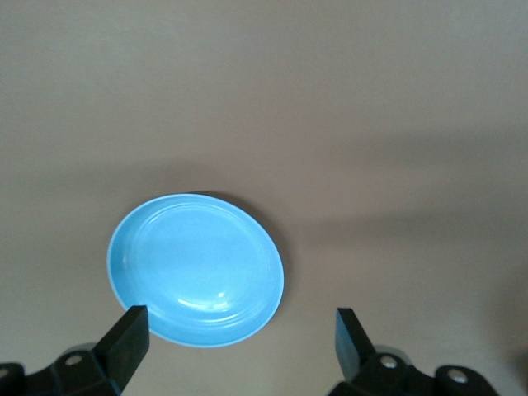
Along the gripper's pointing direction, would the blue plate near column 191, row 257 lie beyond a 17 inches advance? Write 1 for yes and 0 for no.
0
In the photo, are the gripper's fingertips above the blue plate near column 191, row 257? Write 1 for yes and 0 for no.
0.
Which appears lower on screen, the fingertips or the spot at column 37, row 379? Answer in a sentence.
In the photo, the spot at column 37, row 379 appears lower than the fingertips.
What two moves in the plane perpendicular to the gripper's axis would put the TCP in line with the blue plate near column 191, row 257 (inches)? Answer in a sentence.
Move the gripper 2.9 inches left and 1.3 inches down.
